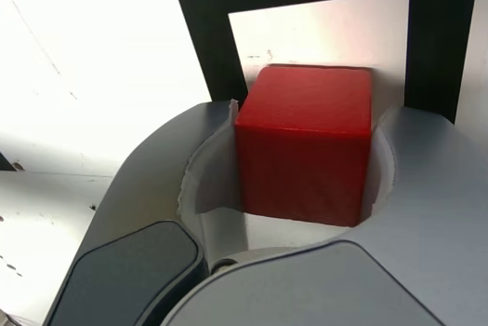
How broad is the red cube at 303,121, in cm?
3.8 centimeters

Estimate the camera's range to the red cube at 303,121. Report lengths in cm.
10.6 centimeters

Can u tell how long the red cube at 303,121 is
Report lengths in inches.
2.1 inches

